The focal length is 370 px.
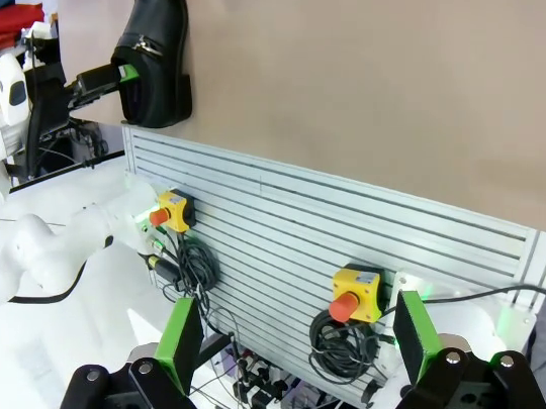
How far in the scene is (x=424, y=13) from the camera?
291 millimetres

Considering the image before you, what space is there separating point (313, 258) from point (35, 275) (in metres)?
0.608

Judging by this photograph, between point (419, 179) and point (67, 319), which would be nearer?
point (419, 179)

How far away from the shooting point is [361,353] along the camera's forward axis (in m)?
0.656

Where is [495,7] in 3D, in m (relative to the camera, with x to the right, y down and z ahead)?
(0.194, -0.173, 0.246)

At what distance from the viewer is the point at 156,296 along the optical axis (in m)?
1.208

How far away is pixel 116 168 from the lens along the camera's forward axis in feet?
4.063

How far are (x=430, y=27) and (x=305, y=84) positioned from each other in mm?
158

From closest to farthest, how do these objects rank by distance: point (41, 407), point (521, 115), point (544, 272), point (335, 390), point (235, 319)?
point (521, 115) < point (544, 272) < point (335, 390) < point (235, 319) < point (41, 407)

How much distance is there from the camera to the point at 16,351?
3.863 ft

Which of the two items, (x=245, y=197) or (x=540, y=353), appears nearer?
(x=245, y=197)

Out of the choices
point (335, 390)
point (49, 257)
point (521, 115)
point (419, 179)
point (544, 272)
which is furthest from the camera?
point (335, 390)

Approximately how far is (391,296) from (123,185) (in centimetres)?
99.7

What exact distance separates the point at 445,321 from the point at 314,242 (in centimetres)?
27.7

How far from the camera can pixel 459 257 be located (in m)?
0.492

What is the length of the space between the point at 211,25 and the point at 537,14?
0.399 m

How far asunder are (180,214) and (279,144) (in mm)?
461

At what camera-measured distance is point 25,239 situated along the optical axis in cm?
70.0

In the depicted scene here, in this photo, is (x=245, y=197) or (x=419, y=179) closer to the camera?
(x=419, y=179)

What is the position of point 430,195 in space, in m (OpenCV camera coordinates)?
(0.162, -0.009, 0.356)

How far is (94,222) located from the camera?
830 mm

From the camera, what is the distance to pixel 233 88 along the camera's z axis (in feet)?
1.567

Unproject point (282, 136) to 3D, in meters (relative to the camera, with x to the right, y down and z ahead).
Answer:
(0.012, -0.085, 0.454)
